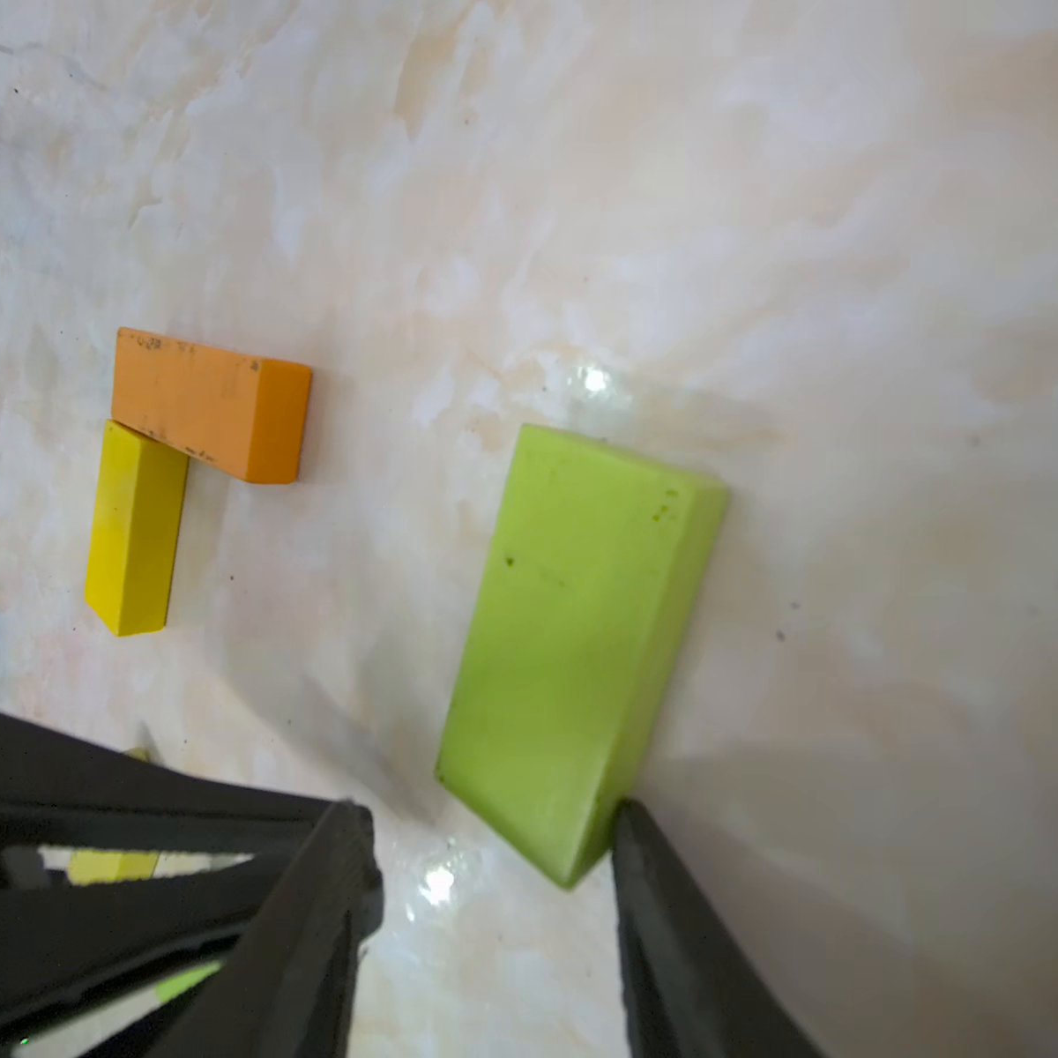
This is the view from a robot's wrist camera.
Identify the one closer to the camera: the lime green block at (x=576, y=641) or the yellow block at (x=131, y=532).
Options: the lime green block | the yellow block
the lime green block
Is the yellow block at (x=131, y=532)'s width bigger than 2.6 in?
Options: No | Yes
No
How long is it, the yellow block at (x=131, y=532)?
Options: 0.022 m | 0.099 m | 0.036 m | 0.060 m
0.060 m
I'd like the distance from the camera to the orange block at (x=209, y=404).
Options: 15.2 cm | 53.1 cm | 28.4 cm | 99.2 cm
15.2 cm
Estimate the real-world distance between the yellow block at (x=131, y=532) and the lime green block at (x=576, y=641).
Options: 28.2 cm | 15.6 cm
15.6 cm
